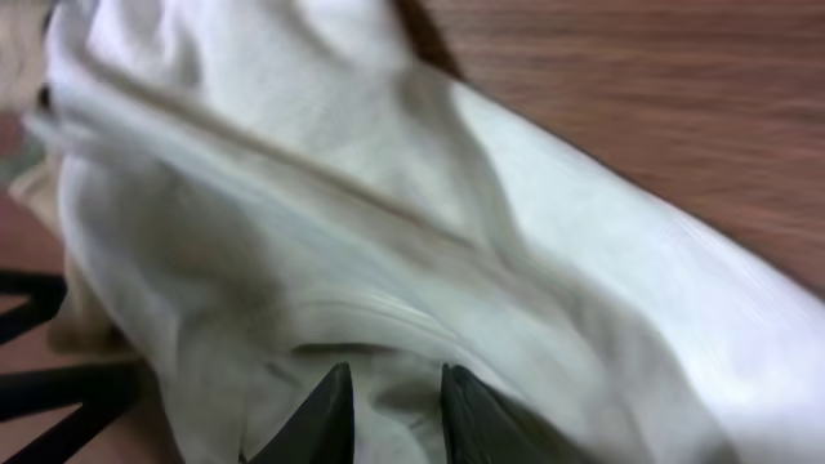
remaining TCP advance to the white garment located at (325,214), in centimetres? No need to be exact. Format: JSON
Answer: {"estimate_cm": 3}
